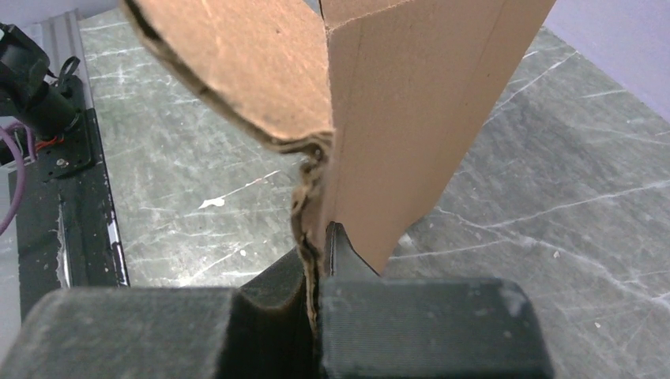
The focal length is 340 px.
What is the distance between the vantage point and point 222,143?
48.6cm

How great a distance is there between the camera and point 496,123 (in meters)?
0.470

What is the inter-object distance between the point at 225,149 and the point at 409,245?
0.283 metres

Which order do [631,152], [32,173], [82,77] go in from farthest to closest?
[82,77]
[32,173]
[631,152]

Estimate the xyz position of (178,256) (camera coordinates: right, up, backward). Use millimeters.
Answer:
(-197, -82, -412)

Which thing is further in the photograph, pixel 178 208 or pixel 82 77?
pixel 82 77

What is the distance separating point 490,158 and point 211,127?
392 millimetres

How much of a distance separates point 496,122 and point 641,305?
10.29 inches

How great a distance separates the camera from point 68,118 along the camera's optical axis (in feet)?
1.636

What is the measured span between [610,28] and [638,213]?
0.870ft

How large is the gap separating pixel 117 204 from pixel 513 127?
542mm

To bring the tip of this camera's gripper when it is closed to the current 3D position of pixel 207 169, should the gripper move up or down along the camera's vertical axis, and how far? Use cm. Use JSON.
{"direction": "up", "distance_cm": 4.4}

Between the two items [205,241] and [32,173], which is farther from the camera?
[32,173]

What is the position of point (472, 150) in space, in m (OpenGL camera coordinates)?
(0.173, 0.050, -0.454)

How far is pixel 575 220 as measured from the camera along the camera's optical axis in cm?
39.9

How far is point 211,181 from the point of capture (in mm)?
457

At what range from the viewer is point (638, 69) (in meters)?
0.463

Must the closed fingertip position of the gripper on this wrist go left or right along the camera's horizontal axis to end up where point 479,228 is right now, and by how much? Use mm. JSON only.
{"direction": "right", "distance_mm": 169}

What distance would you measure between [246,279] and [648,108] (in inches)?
22.66

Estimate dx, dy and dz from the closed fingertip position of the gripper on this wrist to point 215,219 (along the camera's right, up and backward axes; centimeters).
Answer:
(-15.3, -2.2, -28.1)

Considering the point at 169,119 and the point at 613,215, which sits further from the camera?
the point at 169,119

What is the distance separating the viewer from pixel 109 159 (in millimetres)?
488

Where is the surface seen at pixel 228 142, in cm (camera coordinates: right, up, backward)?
(-16.0, 6.4, -48.6)

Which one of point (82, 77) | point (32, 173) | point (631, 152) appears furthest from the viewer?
point (82, 77)

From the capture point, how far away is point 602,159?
0.433 m

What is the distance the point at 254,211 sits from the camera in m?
0.433

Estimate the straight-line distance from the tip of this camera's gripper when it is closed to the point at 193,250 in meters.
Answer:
0.321
